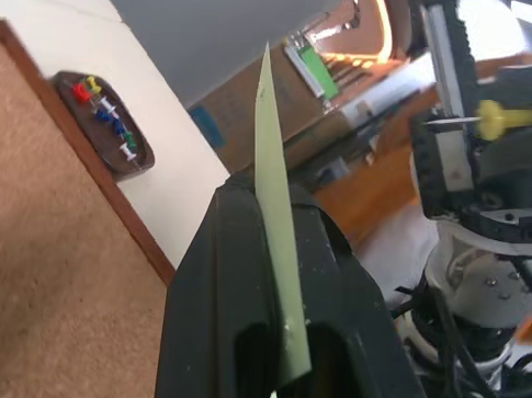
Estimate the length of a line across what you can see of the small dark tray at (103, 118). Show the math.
Physical size ≈ 9.5 cm
Opposite edges: (71, 70), (140, 174)
Apparent size = √((140 - 71)² + (174 - 70)²) = 125 px
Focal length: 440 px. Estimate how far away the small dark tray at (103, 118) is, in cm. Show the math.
Depth = focal length · physical size / apparent size = 440 · 9.5 / 125 = 33.4 cm
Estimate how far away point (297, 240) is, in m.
0.068
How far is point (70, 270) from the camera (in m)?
0.209
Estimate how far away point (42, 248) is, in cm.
20.0
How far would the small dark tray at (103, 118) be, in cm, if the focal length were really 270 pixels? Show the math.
Depth = focal length · physical size / apparent size = 270 · 9.5 / 125 = 20.5 cm
